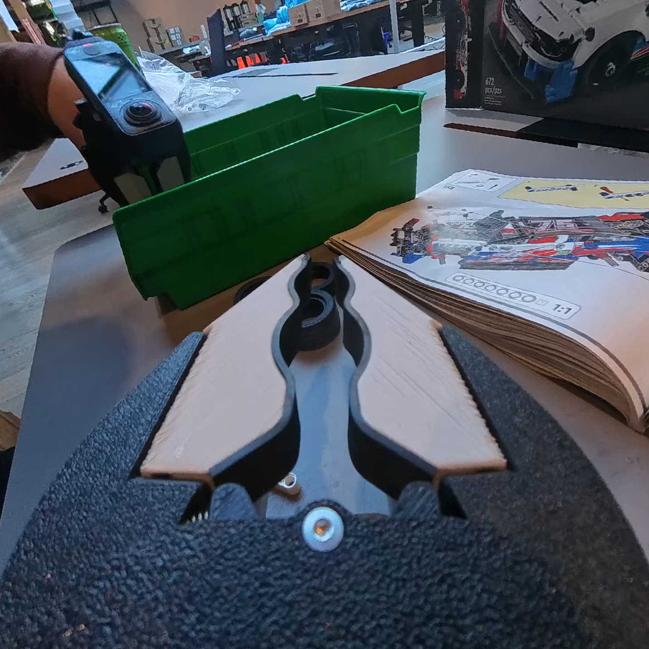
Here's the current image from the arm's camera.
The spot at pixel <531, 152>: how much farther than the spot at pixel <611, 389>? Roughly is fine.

0.23 metres

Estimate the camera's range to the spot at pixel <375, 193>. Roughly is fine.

0.35 metres

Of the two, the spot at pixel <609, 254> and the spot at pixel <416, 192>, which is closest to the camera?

the spot at pixel <609, 254>

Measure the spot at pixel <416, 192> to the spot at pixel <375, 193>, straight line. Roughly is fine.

0.08 metres

